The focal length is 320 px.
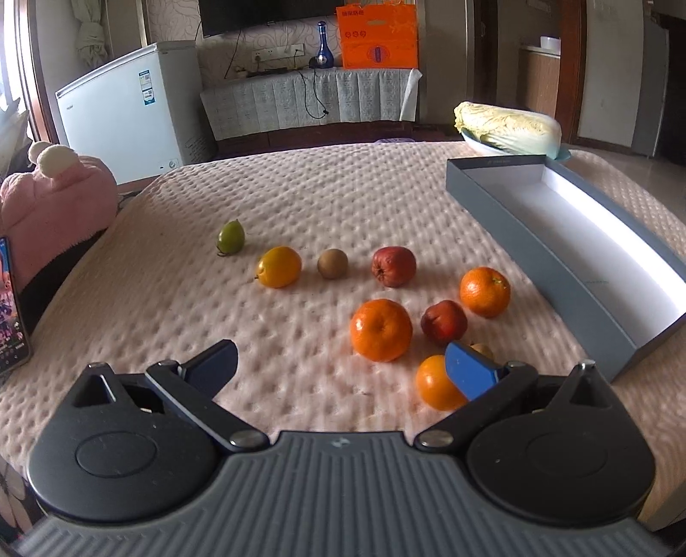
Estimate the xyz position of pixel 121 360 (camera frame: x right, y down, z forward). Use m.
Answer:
(-0.179, 0.075, 0.208)

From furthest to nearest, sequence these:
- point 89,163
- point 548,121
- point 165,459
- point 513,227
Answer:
1. point 548,121
2. point 89,163
3. point 513,227
4. point 165,459

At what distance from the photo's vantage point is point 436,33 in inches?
62.84

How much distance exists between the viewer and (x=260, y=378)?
19.9cm

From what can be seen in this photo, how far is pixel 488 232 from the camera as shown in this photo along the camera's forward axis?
0.31m

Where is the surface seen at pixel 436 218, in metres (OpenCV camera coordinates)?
(0.102, -0.054, 0.336)

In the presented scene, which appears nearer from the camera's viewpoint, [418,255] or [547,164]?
[418,255]

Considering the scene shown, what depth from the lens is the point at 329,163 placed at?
1.560 ft

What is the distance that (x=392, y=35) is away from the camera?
1324mm

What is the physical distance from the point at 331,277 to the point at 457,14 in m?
2.21

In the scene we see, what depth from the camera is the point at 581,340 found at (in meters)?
0.19

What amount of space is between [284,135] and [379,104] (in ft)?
1.85

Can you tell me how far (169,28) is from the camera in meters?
1.50

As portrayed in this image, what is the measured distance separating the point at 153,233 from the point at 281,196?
0.572ft

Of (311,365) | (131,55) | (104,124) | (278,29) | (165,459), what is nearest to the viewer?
(165,459)

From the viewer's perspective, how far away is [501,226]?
0.28 meters

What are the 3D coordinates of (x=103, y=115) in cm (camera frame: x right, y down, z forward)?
(-135.6, -87.6, 128.6)

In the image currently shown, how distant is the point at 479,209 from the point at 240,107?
1698 millimetres

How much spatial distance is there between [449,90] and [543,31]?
2.10 meters

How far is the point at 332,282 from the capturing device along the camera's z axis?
26.9 centimetres

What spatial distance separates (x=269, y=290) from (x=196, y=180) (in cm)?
32.4

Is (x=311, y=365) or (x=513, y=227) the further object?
(x=513, y=227)

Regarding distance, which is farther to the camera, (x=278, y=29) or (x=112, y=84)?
(x=278, y=29)
